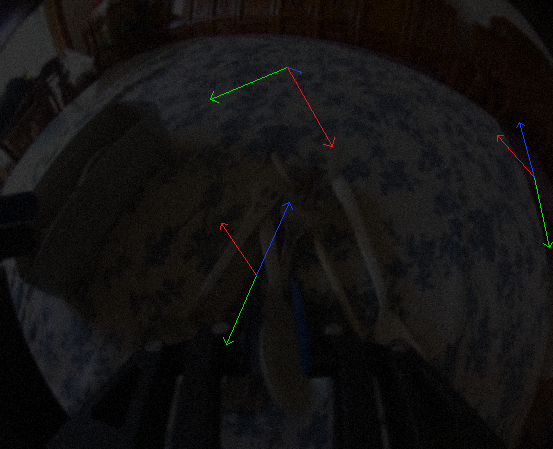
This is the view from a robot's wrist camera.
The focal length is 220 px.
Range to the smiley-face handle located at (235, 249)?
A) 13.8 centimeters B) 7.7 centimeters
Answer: A
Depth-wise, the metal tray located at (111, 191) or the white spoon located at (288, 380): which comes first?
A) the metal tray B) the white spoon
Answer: B
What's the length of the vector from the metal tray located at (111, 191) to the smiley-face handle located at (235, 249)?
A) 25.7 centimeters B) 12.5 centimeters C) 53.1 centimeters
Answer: B
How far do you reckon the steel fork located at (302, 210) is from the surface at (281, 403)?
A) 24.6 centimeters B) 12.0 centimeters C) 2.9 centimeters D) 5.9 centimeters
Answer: B
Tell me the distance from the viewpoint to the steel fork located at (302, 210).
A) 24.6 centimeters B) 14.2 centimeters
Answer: B
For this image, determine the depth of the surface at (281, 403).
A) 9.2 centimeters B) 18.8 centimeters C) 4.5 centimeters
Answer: A
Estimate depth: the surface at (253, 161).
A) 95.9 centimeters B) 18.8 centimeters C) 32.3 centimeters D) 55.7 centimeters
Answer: B
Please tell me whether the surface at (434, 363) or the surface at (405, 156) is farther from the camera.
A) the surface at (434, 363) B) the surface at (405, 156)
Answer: B
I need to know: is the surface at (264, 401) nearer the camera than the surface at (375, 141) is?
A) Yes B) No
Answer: A
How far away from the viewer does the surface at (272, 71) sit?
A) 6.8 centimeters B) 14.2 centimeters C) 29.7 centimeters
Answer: C
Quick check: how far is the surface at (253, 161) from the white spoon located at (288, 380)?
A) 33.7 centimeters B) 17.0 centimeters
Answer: B
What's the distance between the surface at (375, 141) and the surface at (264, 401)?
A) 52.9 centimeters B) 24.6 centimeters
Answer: B
